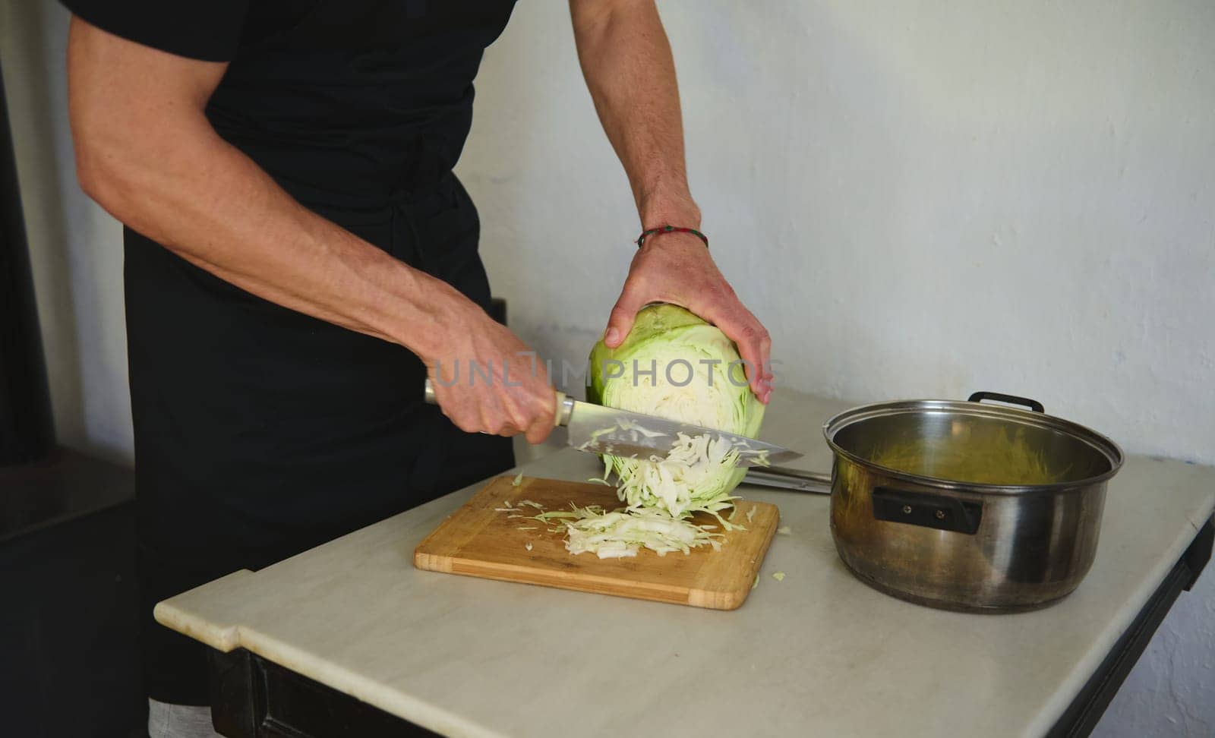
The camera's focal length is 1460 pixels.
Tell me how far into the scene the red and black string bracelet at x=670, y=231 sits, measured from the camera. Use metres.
Roughly 1.28 m from the viewpoint.

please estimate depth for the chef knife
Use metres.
About 1.16 m from the camera.

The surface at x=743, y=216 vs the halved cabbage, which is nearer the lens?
The halved cabbage, it seems.

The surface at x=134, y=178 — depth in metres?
The surface at x=134, y=178 sits about 0.98 m away.

